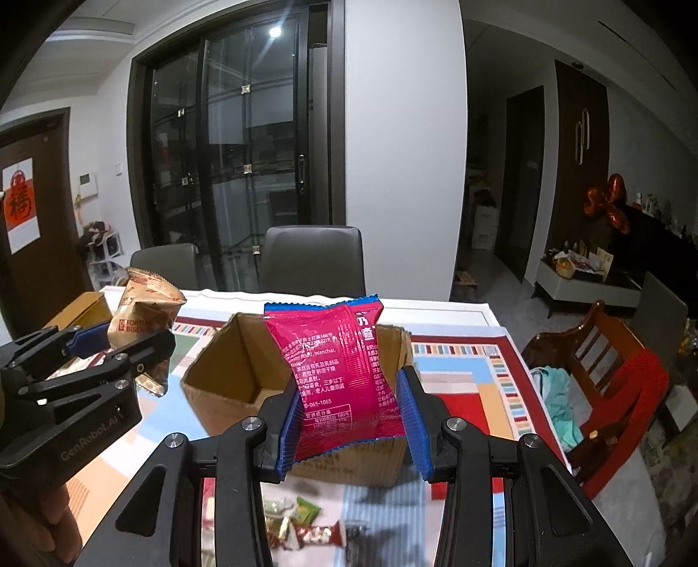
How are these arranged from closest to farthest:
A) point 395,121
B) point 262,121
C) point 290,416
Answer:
point 290,416 < point 395,121 < point 262,121

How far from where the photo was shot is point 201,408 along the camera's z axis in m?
0.226

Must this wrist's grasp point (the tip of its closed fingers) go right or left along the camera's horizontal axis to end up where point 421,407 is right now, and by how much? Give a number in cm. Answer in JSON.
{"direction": "right", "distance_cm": 2.1}

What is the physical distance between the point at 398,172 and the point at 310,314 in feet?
4.065

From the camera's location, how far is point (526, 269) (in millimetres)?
2302

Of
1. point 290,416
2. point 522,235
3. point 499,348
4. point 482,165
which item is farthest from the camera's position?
point 482,165

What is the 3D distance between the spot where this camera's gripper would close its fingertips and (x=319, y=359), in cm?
3.8

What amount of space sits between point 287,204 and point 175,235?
96.0 cm

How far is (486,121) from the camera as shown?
2.752 meters

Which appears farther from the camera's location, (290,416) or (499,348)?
(499,348)

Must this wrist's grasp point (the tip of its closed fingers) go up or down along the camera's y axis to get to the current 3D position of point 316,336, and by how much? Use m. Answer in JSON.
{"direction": "up", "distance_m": 0.022}

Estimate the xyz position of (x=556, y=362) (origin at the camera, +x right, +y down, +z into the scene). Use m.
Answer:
(0.579, 0.177, 0.594)

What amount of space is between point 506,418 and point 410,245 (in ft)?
3.618

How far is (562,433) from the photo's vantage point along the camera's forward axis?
0.449 m

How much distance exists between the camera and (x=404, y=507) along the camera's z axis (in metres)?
0.241

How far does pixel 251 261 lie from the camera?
5.362 ft

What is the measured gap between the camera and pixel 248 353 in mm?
369

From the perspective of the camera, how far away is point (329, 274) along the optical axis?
36.01 inches

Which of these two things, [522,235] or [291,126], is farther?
[522,235]

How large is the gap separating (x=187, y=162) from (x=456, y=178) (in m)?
1.609

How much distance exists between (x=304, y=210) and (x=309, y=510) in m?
1.392

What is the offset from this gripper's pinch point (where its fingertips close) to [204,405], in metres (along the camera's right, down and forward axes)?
(-0.147, 0.067, 0.092)

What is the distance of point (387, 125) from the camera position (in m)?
1.054

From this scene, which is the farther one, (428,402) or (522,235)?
(522,235)

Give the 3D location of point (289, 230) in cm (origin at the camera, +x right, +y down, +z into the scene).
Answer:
(-22.7, -24.9, 92.3)

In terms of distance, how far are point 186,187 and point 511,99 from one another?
3361mm

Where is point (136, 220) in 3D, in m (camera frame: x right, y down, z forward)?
(-1.552, -0.573, 1.406)
